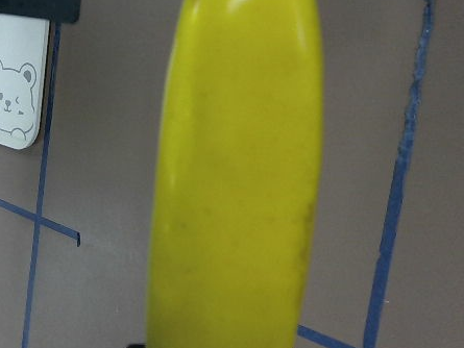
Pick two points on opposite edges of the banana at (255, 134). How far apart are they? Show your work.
Real size ≈ 3.6 cm
Edges: (160, 126), (321, 140)
Size in the image = √((321 − 160)² + (140 − 126)²) = 162 px
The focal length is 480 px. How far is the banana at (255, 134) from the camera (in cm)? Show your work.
Distance from the camera = focal length × real size ÷ size in the image = 480 × 3.6 ÷ 162 = 10.7 cm
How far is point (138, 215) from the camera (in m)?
0.521
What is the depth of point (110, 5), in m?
0.539
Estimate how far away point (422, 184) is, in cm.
36.2
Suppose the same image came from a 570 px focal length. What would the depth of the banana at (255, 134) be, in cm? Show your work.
Distance from the camera = focal length × real size ÷ size in the image = 570 × 3.6 ÷ 162 = 12.7 cm
